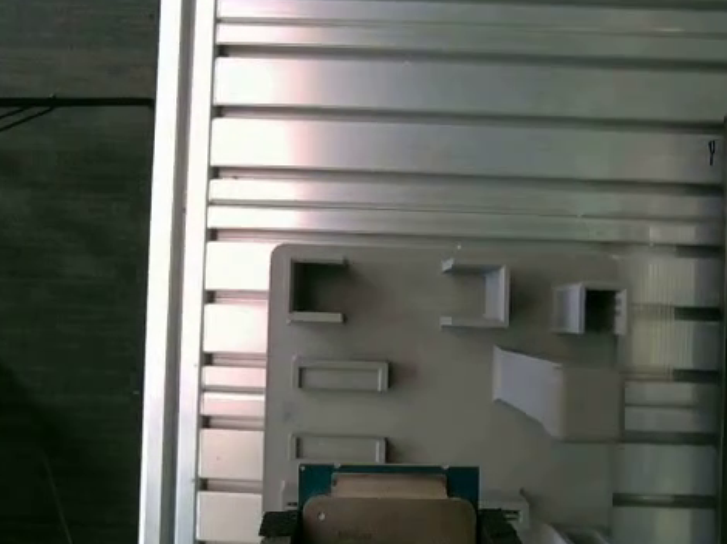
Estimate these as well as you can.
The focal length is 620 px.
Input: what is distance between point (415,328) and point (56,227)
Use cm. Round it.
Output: Approximately 109 centimetres.
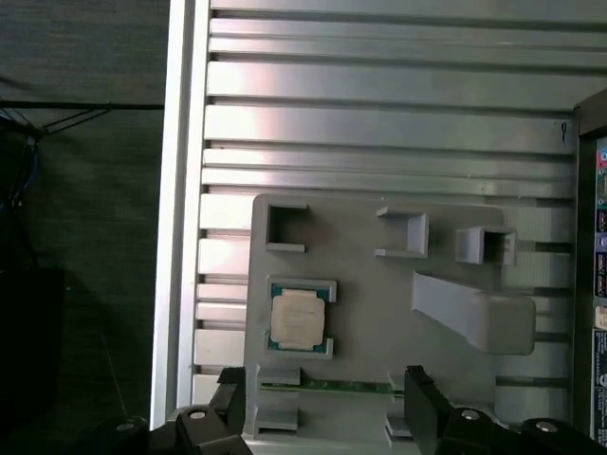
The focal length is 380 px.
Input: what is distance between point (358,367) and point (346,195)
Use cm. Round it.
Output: Approximately 15 centimetres.
